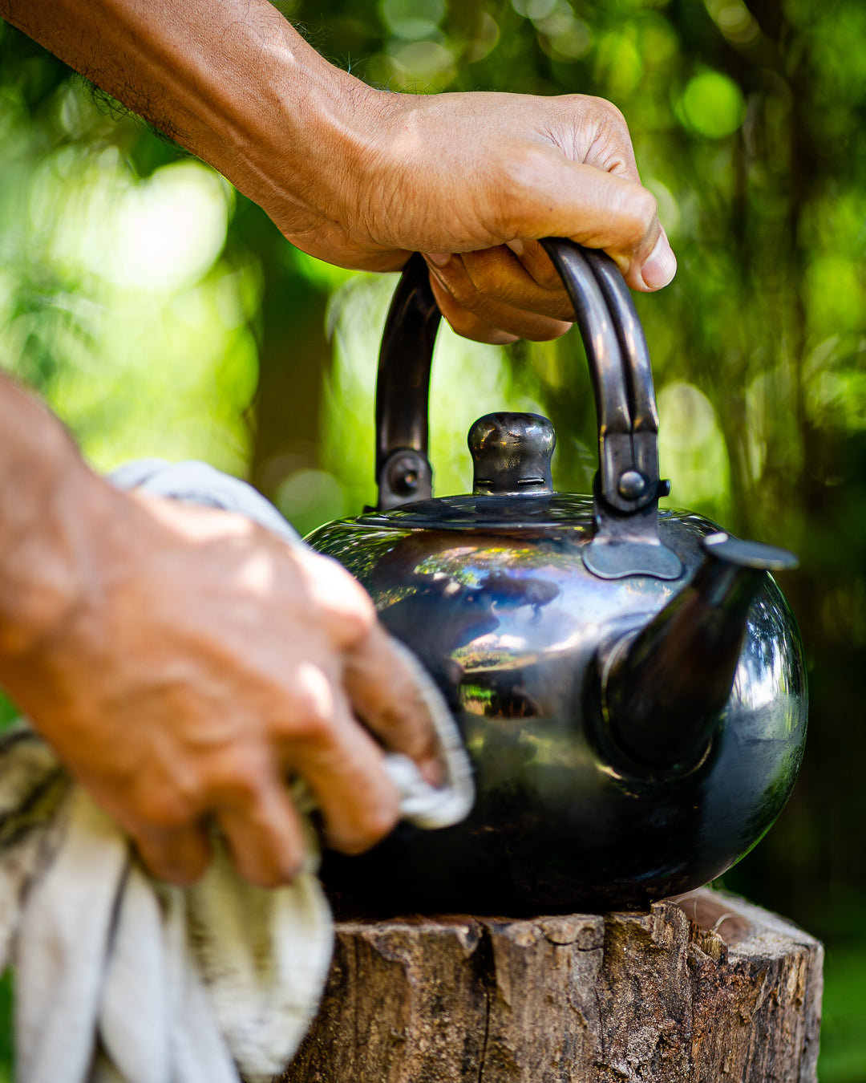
length of the stainless steel kettle at <572, 646>: 254 millimetres
breadth of the lid knob at <512, 454>: 35 millimetres
